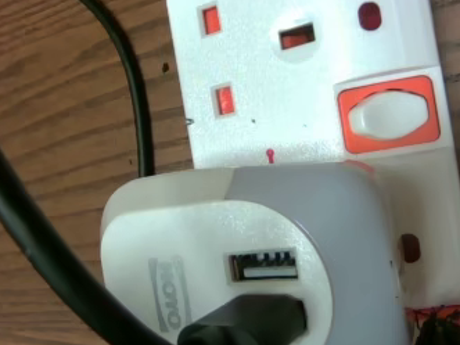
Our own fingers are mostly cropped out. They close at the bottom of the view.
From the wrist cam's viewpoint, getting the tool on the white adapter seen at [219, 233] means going up.
